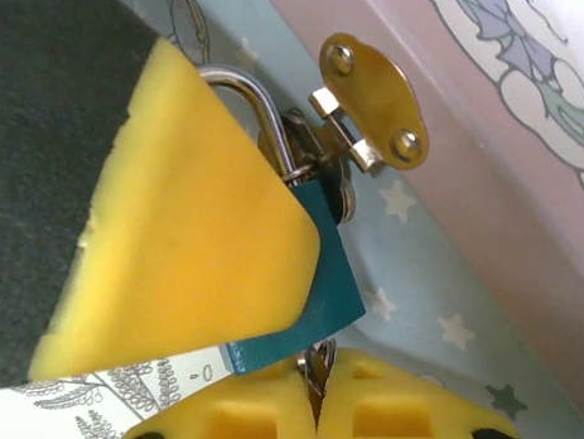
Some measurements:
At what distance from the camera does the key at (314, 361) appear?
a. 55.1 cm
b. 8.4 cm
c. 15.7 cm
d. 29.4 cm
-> b.
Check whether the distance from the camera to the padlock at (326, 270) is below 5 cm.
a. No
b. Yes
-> a.
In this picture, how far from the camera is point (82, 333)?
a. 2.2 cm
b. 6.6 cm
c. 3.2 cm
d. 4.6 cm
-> d.
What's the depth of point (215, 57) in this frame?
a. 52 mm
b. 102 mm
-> b.
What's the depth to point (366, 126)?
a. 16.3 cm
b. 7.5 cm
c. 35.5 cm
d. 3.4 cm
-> b.
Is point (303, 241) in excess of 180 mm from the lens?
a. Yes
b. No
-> b.
